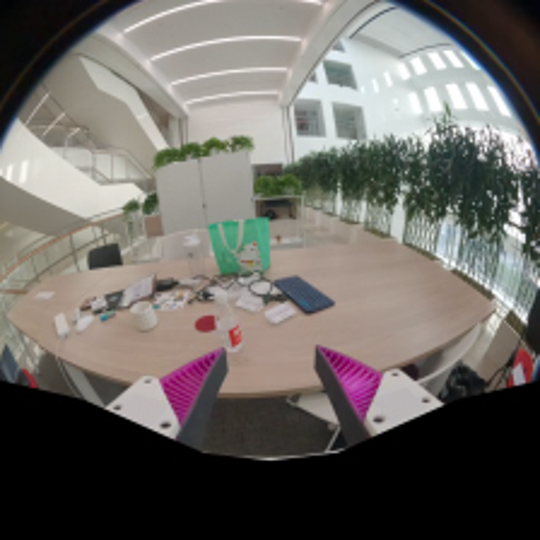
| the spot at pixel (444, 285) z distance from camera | 72.1 centimetres |
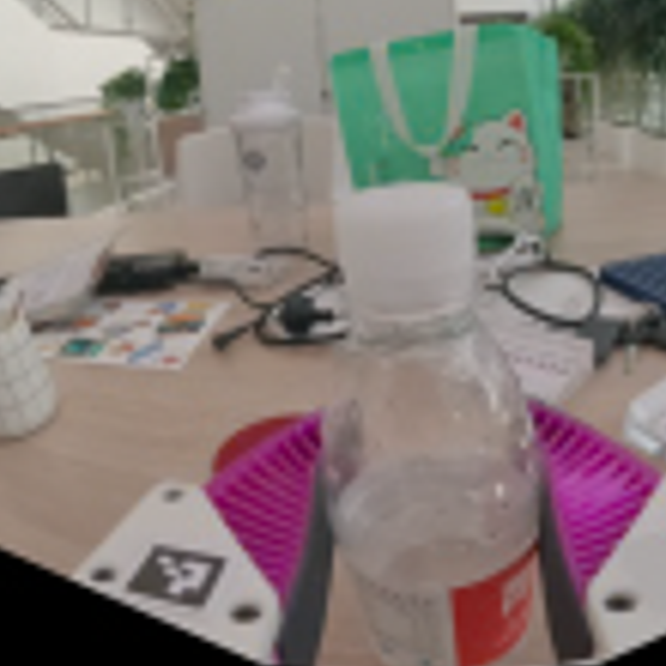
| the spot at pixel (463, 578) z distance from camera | 10.7 centimetres |
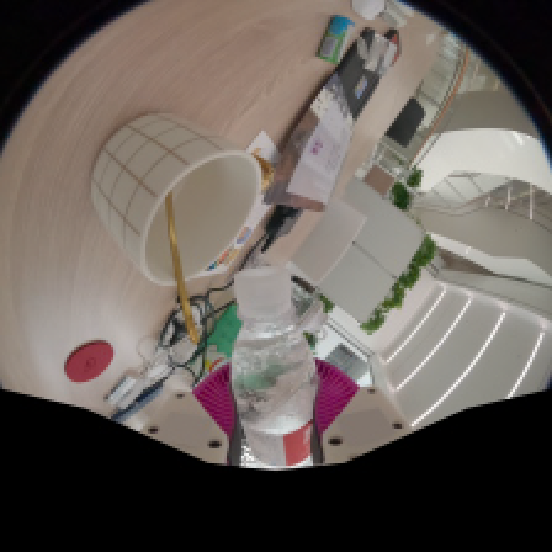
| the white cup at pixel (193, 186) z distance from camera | 14.6 centimetres |
